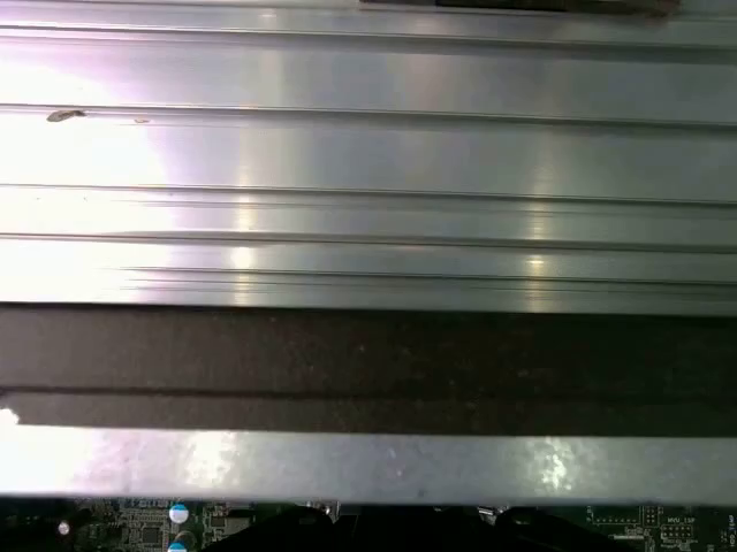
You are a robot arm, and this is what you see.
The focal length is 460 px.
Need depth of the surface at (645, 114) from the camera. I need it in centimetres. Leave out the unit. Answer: 22.5
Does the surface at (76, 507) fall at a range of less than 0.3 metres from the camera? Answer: Yep.
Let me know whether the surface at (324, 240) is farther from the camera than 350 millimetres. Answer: Nope.
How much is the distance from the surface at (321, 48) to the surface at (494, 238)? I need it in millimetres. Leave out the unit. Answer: 128
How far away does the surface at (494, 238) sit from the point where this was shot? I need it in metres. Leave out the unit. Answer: 0.232
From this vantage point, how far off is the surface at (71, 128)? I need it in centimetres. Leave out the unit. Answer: 22.6
